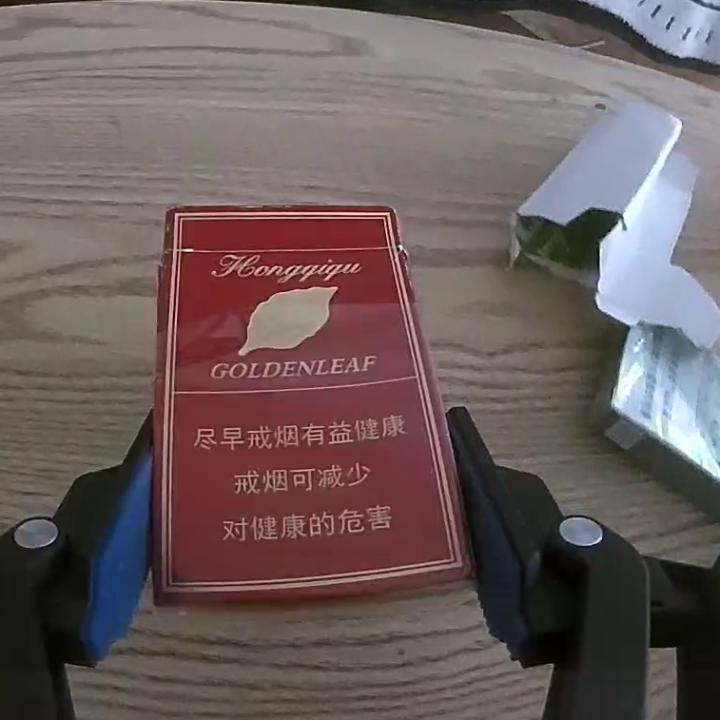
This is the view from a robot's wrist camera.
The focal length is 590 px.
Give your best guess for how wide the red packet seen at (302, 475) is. 2.0 inches
